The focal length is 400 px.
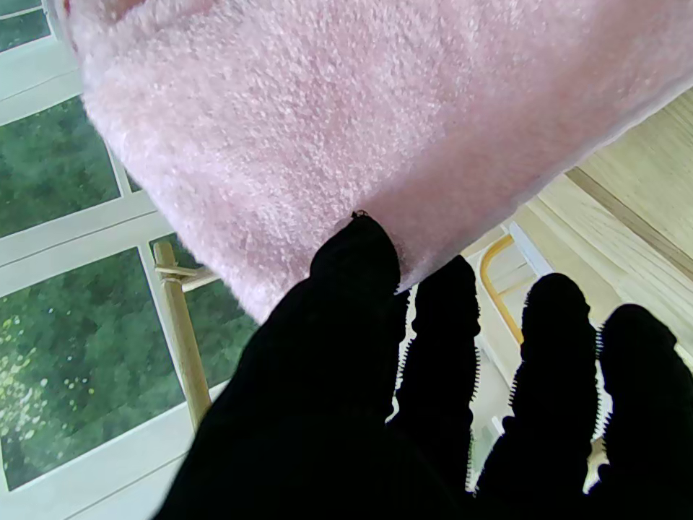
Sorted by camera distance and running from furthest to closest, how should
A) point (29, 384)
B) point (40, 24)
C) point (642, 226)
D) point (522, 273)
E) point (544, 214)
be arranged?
point (40, 24), point (522, 273), point (29, 384), point (544, 214), point (642, 226)

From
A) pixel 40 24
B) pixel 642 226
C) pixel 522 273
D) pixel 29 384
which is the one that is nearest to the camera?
pixel 642 226

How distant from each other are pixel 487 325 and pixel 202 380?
13.98 inches

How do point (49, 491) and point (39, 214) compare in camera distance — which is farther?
point (39, 214)

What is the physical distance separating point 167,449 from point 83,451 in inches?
3.17

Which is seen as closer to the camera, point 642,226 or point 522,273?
point 642,226

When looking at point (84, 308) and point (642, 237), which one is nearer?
point (642, 237)

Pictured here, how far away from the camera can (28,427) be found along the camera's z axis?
42.7 cm

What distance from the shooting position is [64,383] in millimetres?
447

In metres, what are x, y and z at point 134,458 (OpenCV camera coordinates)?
(-0.212, 0.200, 0.414)

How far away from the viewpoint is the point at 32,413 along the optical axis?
433 millimetres

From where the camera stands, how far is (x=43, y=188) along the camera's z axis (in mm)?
572

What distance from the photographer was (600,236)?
12.20 inches

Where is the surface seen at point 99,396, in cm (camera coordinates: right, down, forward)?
(-26.0, 14.5, 43.9)

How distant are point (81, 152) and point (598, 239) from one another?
0.670 m

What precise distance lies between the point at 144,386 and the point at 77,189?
304 mm

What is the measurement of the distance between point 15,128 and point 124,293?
34.2 cm

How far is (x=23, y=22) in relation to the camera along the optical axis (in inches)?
27.97

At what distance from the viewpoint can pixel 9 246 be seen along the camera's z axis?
20.85 inches

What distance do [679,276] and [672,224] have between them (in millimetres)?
41

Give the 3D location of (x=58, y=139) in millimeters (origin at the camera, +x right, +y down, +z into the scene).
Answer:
(-417, -176, 609)

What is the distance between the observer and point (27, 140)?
1.998 ft

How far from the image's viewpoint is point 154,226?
542 mm
